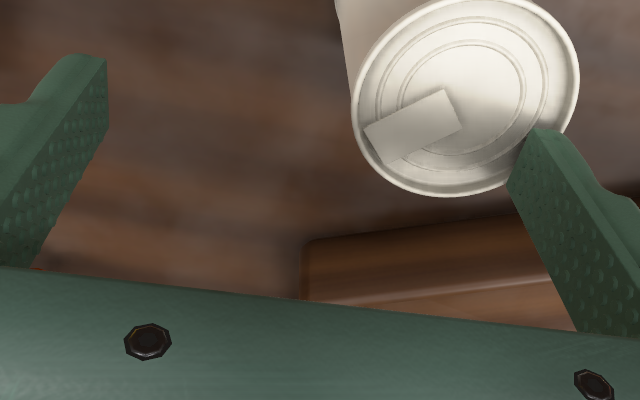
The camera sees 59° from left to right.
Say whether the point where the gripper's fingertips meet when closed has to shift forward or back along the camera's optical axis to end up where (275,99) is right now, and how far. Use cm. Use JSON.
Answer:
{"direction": "forward", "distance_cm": 10.5}

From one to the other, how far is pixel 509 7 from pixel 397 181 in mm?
54

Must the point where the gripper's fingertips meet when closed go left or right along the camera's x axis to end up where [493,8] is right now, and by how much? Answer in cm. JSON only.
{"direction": "right", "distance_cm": 4.1}

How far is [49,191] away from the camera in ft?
0.359

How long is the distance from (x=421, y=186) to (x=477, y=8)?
0.172ft

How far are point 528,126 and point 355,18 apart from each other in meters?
0.059

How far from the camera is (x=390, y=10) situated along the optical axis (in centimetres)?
14.6

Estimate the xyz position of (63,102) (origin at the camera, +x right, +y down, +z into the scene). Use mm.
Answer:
(-54, -20, 118)

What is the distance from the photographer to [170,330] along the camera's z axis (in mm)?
61

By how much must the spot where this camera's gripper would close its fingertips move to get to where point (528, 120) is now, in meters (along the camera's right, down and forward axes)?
(0.057, -0.002, 0.005)

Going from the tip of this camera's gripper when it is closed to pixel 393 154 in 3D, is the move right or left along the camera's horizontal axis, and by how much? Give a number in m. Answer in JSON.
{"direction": "right", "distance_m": 0.020}

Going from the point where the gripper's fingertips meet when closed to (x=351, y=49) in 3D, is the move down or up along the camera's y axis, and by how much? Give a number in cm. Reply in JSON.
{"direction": "up", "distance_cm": 2.4}

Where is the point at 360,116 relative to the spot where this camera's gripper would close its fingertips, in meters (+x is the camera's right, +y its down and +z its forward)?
(0.010, -0.003, 0.002)

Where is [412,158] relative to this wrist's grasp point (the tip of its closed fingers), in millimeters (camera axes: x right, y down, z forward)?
(26, 8, 11)

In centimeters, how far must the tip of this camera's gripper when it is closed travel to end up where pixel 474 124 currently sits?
4.2

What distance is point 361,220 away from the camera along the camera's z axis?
0.301 meters

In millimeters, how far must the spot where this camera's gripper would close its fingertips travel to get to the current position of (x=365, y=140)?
14

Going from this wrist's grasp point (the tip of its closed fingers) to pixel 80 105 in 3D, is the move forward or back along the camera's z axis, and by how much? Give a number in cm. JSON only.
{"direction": "back", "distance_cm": 3.0}

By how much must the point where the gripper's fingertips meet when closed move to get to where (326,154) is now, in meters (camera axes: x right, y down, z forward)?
(0.003, -0.003, 0.124)

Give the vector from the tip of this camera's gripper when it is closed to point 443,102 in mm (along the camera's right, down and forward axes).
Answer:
(32, -6, -2)
